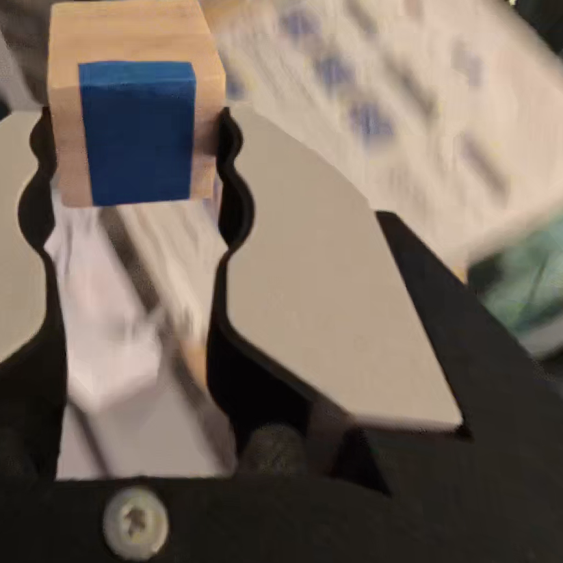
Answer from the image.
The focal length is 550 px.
Which is farther away in this picture, the surface at (138, 297) or the surface at (461, 131)?
=> It's the surface at (138, 297).
The surface at (318, 444) is less than 3 cm from camera, true?
=> nope
How far from the surface at (132, 139) is the surface at (350, 475)?
=> That's roughly 7.9 cm.
How far is the surface at (132, 139) from where the picture was taken?
=> 11.9 cm or so.
Tell me whether the surface at (483, 57) is closer to the camera than the surface at (350, 475).
=> nope
please estimate depth for the surface at (296, 10)
=> Its depth is about 49.6 cm.
How far is the surface at (318, 444) to the surface at (296, 10)?
=> 50.4 cm
